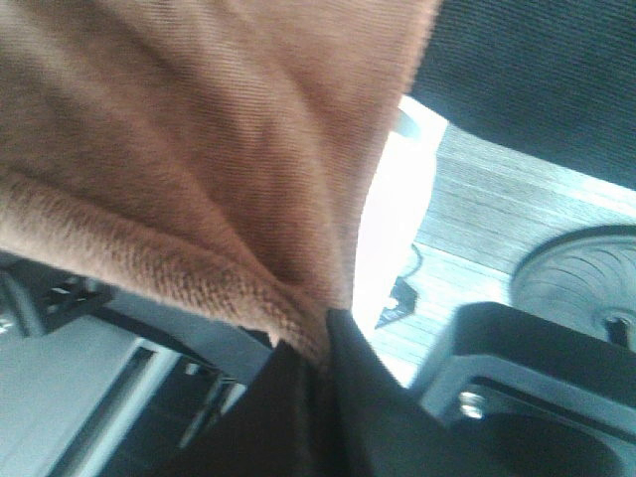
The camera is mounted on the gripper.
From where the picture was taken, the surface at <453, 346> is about 20cm away.
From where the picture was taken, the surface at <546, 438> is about 18cm away.
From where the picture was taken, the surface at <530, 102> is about 14cm away.
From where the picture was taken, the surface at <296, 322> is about 11cm away.
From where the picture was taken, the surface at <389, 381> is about 9cm away.
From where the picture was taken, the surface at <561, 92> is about 14cm away.
